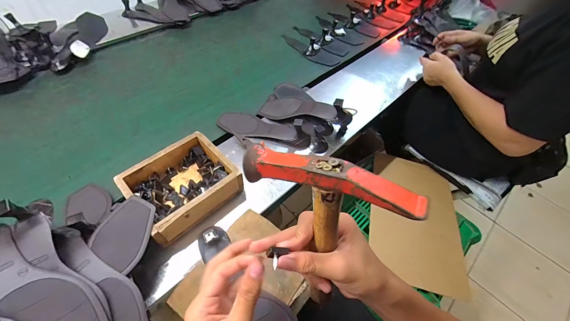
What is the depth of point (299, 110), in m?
0.591
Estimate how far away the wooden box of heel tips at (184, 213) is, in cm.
48.4
